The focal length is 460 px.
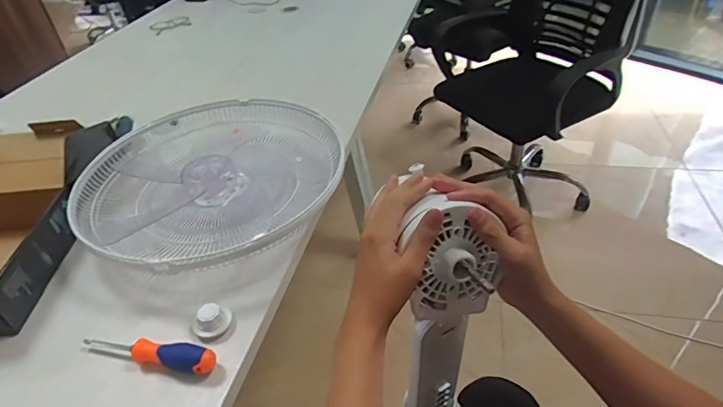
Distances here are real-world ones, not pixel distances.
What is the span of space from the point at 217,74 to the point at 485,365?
1.394 metres

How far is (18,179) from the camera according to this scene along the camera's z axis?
2.755ft

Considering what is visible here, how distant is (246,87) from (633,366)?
5.544ft

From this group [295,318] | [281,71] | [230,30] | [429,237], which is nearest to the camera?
[429,237]

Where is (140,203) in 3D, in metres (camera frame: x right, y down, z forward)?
(-0.364, -0.001, 0.764)

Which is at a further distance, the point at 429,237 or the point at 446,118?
the point at 446,118

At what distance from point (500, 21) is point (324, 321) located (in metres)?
1.315

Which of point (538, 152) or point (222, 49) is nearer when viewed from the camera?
point (222, 49)

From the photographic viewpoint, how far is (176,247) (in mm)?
714

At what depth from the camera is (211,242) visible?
707 mm

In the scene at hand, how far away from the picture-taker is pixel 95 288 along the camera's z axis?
69.6cm

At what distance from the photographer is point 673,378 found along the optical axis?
427mm

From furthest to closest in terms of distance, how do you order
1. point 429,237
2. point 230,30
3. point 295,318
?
point 230,30, point 295,318, point 429,237

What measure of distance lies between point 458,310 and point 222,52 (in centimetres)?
155.3

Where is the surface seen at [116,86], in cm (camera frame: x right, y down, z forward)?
(-85.8, -40.9, 162.2)

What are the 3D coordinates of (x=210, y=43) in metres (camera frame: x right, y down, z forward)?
(-0.553, -0.586, 1.698)

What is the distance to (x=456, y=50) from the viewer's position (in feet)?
6.686

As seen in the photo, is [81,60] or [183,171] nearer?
[183,171]

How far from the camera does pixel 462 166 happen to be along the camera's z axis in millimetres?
2222

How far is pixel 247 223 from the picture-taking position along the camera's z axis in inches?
28.29

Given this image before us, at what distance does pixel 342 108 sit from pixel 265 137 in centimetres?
114.5

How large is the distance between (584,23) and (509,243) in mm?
1525

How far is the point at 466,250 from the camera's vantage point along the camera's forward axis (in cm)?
45.4
